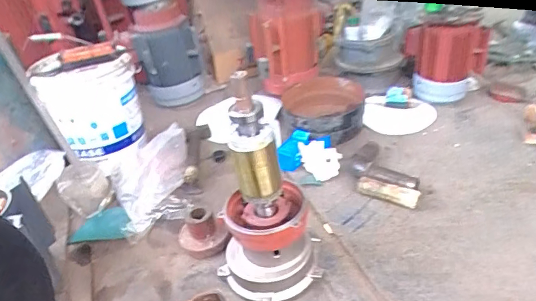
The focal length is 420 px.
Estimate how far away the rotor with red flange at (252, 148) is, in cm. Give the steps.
Endpoints: (231, 76), (302, 234)
Real size ≈ 30.6 cm
Size in the image = √((302 - 231)² + (234 - 76)²) = 173 px
Distance from the camera = focal length × real size / size in the image = 420 × 30.6 / 173 = 74.3 cm
